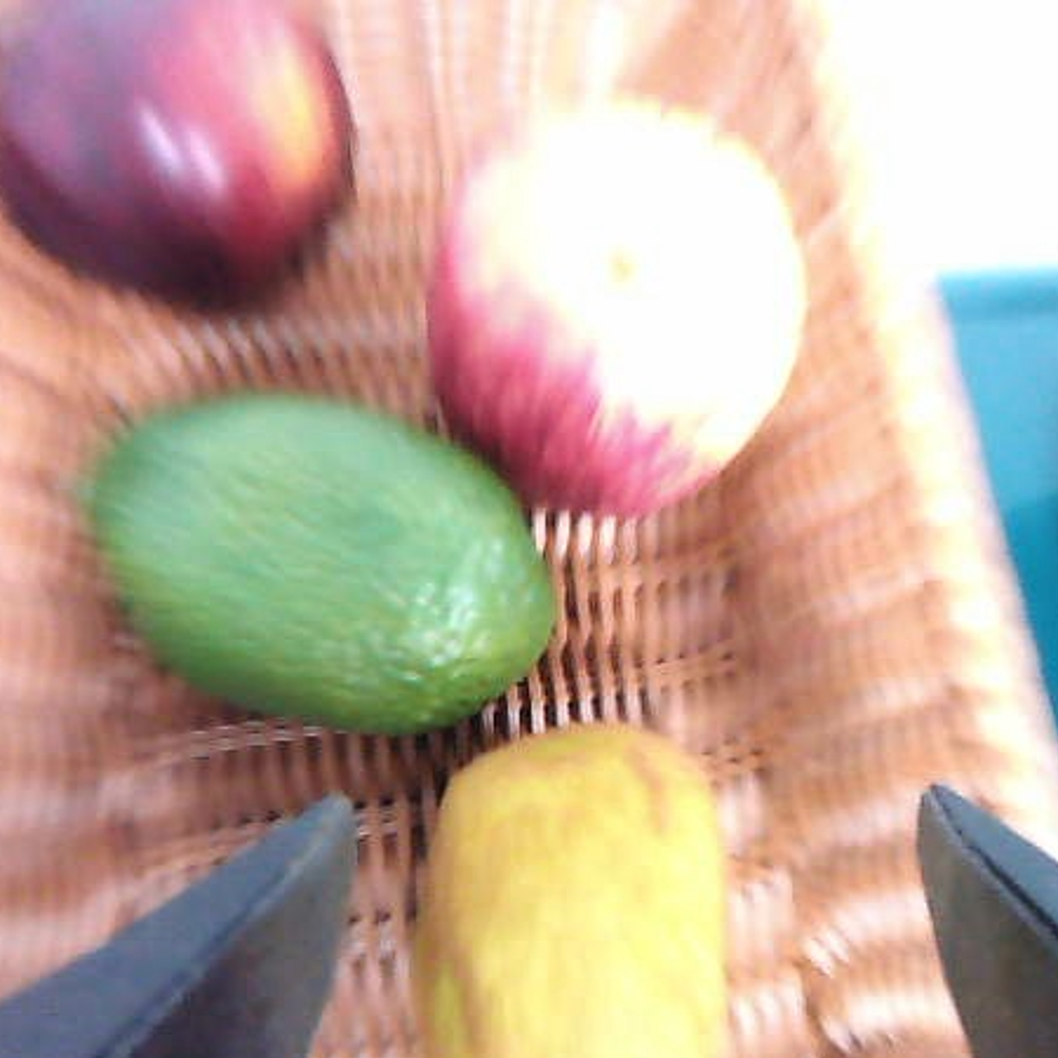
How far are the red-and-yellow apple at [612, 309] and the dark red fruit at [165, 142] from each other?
8.4 centimetres
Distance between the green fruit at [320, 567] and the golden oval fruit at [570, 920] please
7.1 centimetres
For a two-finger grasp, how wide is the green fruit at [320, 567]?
5.7 centimetres
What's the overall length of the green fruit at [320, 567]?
8.5 centimetres
